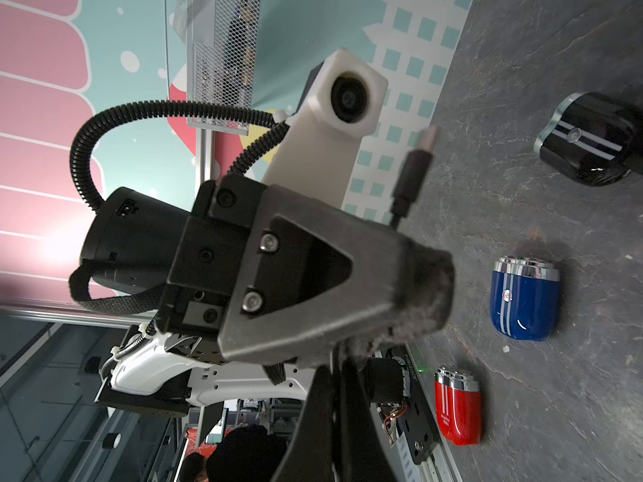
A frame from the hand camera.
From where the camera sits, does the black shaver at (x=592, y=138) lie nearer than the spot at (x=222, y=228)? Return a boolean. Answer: false
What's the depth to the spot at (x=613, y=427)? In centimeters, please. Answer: 18.3 cm
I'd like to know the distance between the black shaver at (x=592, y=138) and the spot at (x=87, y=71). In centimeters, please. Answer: 73.6 cm
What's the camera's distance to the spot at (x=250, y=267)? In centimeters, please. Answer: 10.6 cm
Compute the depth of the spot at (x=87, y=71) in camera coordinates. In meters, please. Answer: 0.505 m
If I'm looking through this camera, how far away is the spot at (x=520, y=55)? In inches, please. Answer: 12.0 in
